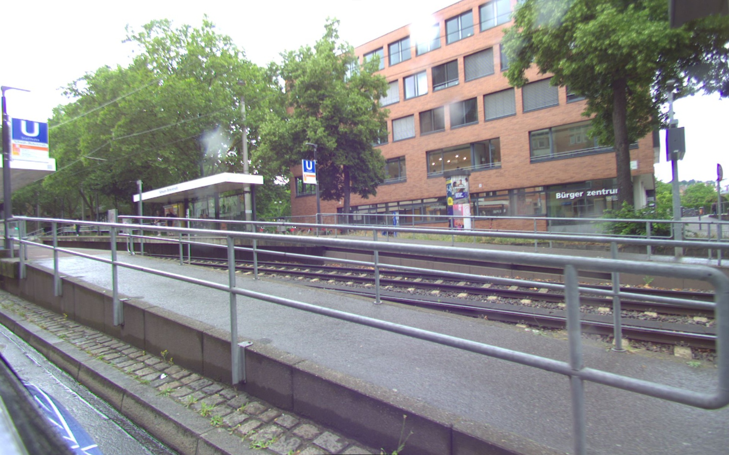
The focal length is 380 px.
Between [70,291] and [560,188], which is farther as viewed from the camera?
[560,188]

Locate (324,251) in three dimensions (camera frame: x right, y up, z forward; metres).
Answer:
(-1.40, -0.98, 15.17)

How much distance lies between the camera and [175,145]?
29.6 metres

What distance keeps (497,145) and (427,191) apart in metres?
6.59

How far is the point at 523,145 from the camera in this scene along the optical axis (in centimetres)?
2628

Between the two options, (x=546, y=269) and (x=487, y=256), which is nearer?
(x=546, y=269)

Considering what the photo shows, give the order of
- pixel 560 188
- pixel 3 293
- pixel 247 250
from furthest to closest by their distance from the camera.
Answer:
pixel 560 188 → pixel 247 250 → pixel 3 293

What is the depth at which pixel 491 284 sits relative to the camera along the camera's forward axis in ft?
31.3

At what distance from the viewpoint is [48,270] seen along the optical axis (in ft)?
21.9

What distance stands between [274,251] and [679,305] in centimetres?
1393

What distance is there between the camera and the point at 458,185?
22348 mm

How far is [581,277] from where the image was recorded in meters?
9.34

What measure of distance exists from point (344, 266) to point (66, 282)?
364 inches

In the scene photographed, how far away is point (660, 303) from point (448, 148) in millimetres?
24618

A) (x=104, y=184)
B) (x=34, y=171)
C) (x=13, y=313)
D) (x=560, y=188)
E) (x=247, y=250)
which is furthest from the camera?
(x=104, y=184)

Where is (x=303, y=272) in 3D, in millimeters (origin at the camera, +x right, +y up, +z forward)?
(-1946, -1577, 13266)

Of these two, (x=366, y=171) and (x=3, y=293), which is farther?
(x=366, y=171)

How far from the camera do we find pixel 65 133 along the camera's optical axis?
34.4 metres

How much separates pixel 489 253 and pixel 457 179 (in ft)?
40.4

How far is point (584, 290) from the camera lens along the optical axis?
27.5 ft

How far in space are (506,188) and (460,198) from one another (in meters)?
6.59

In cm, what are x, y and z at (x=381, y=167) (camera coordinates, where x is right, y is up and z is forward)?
(165, 414, 2767)

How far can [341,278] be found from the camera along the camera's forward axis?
10749 millimetres
